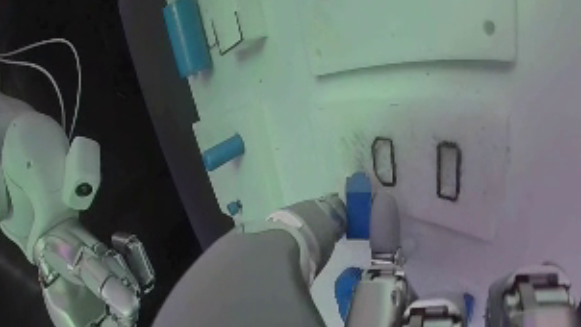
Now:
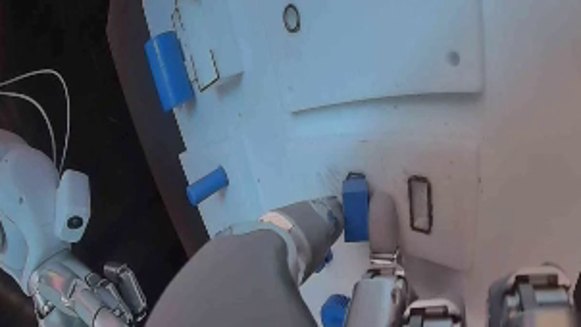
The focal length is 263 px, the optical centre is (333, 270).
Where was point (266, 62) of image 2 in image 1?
[293, 26]
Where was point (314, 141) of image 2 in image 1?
[340, 106]
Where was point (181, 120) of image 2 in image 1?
[196, 88]
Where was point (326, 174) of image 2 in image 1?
[351, 139]
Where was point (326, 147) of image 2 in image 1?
[352, 111]
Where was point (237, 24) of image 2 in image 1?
out of view
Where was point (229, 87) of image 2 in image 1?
[251, 52]
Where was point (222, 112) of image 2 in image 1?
[241, 78]
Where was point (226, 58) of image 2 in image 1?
[250, 21]
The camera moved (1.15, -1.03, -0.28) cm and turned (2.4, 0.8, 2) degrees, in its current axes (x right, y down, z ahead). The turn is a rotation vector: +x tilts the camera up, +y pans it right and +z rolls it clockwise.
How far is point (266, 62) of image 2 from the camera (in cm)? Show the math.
Same point in image 1: (293, 26)
Lens distortion: too large to triangulate
Depth: about 14.7 cm
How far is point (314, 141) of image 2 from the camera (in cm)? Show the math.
Same point in image 1: (340, 106)
Lens distortion: too large to triangulate
Depth: about 15.6 cm
